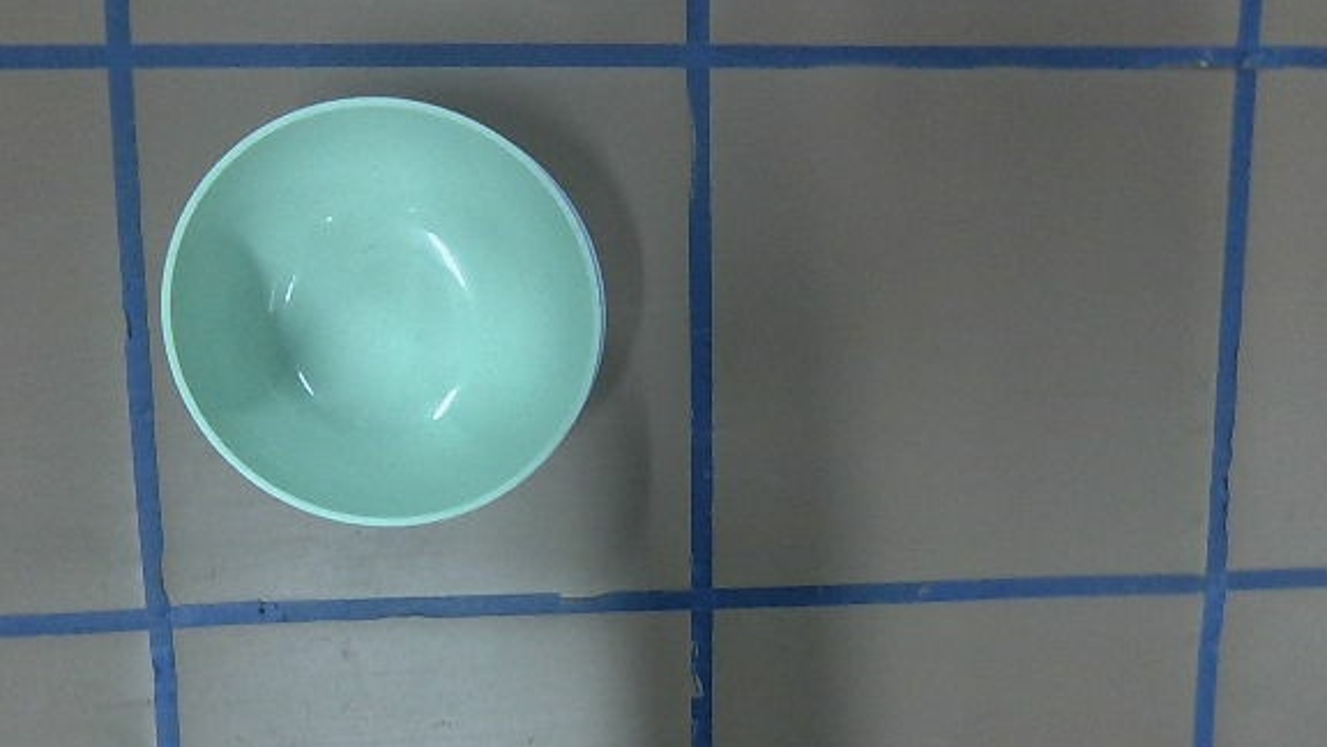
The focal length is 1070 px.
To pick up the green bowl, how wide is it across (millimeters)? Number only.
155
